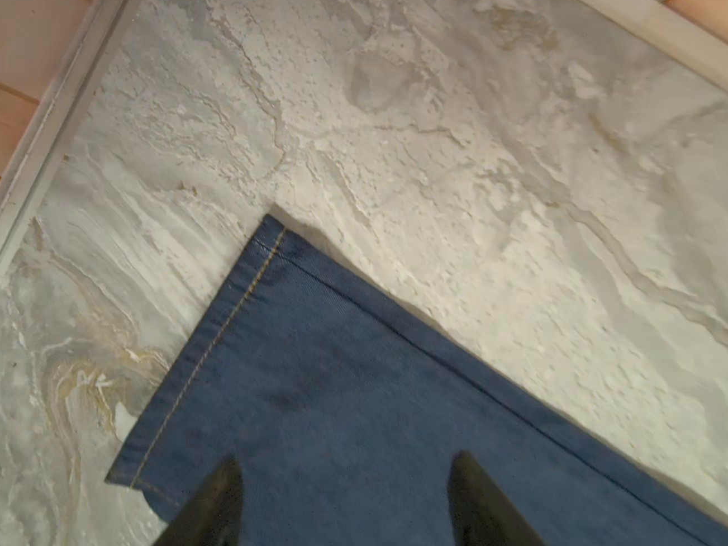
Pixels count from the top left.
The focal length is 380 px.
Input: Is the gripper pointing at the denim at x=312, y=383 tightly enough, meaning within 3.5 centimeters? Write 1 for yes and 0 for no.
Output: 0
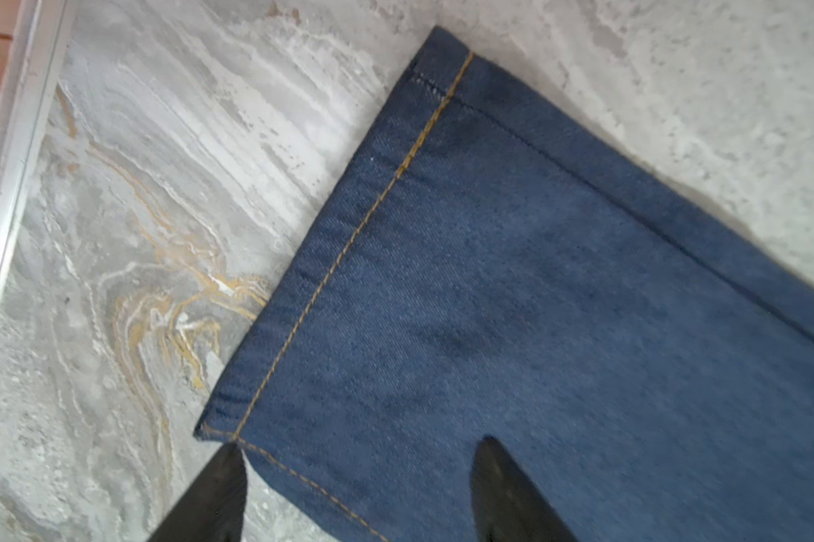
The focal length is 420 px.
Input: Is the gripper pointing at the denim at x=510, y=292 tightly enough, meaning within 2 centimeters? Write 1 for yes and 0 for no.
Output: 0
